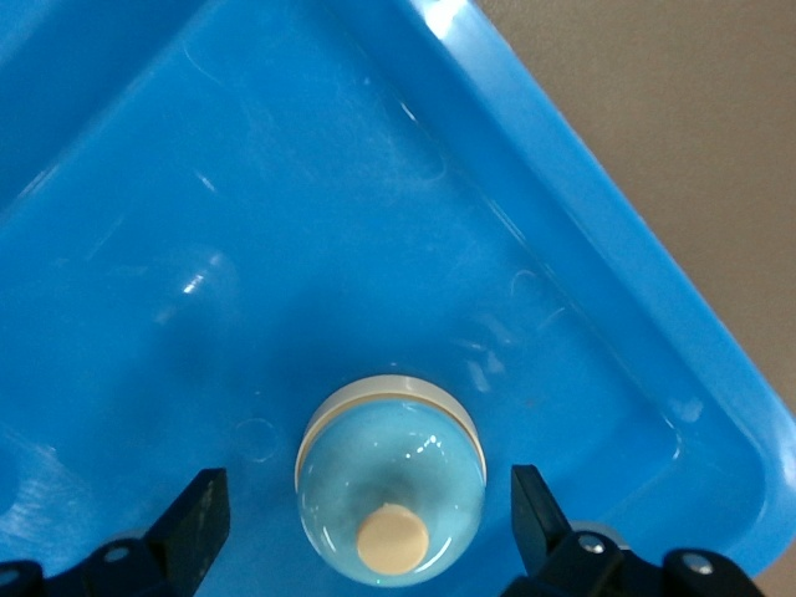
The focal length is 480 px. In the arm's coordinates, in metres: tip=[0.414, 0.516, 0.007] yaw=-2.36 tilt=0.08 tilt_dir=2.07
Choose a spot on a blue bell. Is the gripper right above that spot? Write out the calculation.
Blue bell: pixel (391, 467)
Going straight down, the gripper lands at: (369, 475)
Gap right in the image ≈ 0.008 m
Gap up in the image ≈ 0.017 m
Image right, in the arm's axes = (cos(yaw), sin(yaw)) = (cos(-2.36), sin(-2.36)) = (-0.710, -0.704)
Image up, in the arm's axes = (-sin(yaw), cos(yaw)) = (0.704, -0.710)
Move = gap right * image right + gap up * image up = 0.008 * (-0.710, -0.704) + 0.017 * (0.704, -0.710) = (0.006, -0.018) m
New position = tip + move = (0.414, 0.516) + (0.006, -0.018) = (0.420, 0.498) m
Length of the move = sqrt(0.006^2 + (-0.018)^2) = 0.019 m
Lined up (within 0.02 m)? 0.019 < 0.02, so yes
